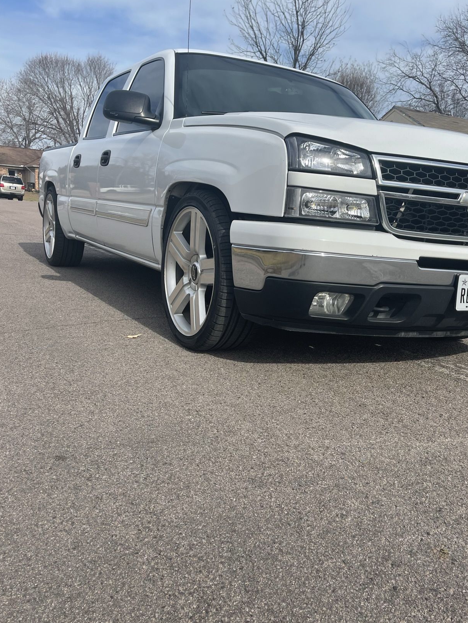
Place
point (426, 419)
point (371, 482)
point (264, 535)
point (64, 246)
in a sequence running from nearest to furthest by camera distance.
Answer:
point (264, 535) < point (371, 482) < point (426, 419) < point (64, 246)

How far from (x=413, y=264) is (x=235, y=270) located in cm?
84

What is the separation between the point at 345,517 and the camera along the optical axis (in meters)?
1.93

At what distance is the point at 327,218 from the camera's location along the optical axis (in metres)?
2.96

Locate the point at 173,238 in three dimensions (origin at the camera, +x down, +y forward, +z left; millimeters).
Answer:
(-444, 3926, 363)

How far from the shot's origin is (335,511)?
197 cm

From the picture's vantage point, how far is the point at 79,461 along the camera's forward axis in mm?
2251

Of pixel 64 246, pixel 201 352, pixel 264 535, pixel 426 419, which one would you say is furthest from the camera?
pixel 64 246

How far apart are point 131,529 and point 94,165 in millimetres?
4089

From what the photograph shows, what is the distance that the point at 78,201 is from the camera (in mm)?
5847

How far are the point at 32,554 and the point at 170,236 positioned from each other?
8.29 feet

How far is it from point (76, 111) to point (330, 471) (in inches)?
2913

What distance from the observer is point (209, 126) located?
3628mm

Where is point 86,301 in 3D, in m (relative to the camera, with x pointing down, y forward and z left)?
(-0.08, 5.16, 1.18)

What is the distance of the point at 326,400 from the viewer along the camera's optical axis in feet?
9.79

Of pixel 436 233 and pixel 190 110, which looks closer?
pixel 436 233

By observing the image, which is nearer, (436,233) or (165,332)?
(436,233)

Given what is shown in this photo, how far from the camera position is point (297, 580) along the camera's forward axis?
1.61m

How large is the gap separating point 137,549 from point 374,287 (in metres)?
1.71

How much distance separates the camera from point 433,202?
3.06 m

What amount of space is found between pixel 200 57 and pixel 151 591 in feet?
12.7

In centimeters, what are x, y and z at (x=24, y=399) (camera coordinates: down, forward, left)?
(39, 285, 92)
